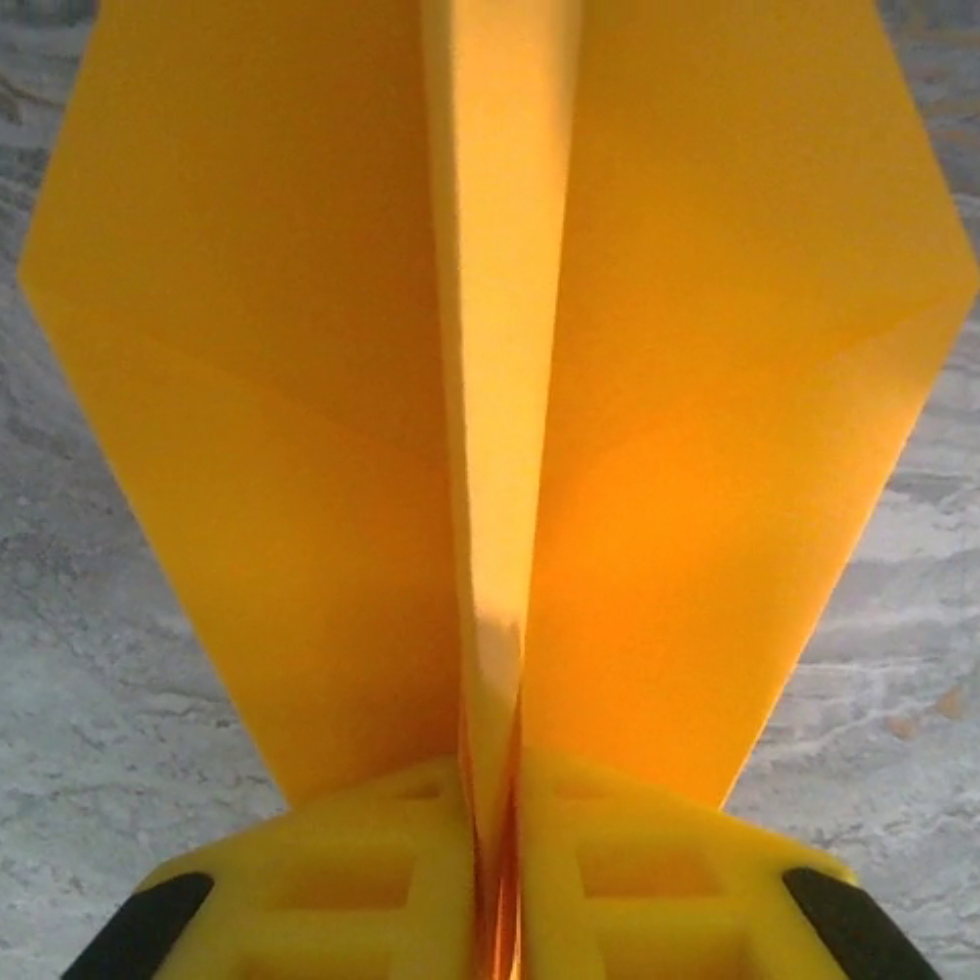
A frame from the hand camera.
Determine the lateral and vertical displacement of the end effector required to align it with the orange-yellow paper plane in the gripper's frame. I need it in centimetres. 0.0 to the right and 5.5 up
